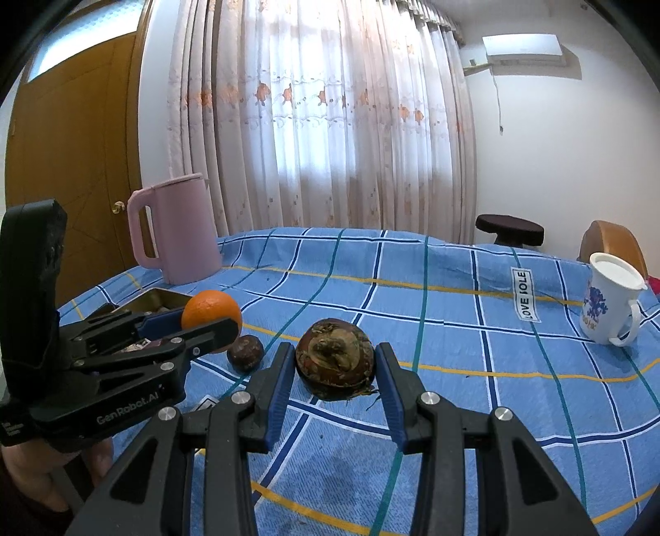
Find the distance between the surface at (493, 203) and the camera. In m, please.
approx. 1.98 m
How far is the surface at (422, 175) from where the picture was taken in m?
approx. 1.64 m
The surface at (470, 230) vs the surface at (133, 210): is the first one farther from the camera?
yes
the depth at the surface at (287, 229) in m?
approx. 0.51 m
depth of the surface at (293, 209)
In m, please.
approx. 1.23 m
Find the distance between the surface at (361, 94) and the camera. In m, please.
approx. 1.13 m
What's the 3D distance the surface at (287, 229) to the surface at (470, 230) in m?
approx. 2.20 m
